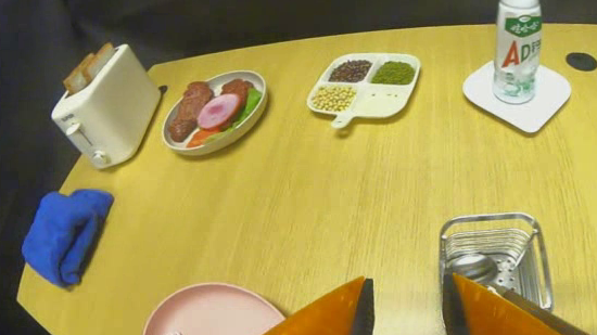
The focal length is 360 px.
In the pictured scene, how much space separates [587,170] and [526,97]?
147mm

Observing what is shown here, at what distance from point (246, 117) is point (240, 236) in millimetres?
226

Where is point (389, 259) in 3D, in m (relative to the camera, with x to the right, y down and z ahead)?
(0.085, 0.106, 0.335)

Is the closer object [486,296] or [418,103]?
[486,296]

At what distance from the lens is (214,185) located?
1.655 feet

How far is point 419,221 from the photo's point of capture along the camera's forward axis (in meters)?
0.351

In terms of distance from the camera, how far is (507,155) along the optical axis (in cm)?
36.0

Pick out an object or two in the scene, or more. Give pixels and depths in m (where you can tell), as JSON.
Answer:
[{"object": "wire cutlery holder", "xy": [515, 231]}, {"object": "bottle", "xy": [517, 37], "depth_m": 0.330}, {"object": "metal spoon", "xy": [474, 268], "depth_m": 0.260}, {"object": "white toaster", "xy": [105, 106], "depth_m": 0.563}, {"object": "pink plate", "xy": [211, 323], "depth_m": 0.343}, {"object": "blue cloth", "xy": [66, 233]}]

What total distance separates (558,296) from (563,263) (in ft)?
0.127

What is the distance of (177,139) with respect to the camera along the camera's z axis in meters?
0.593

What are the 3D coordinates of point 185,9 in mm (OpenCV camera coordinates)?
(-316, -432, 788)

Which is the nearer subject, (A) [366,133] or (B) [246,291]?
(B) [246,291]

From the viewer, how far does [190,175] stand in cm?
54.1

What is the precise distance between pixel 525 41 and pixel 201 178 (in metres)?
0.490

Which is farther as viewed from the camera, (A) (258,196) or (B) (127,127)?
(B) (127,127)

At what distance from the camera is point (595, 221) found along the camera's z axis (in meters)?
0.259

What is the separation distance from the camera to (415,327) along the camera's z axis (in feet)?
0.906

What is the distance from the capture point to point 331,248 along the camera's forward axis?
369mm
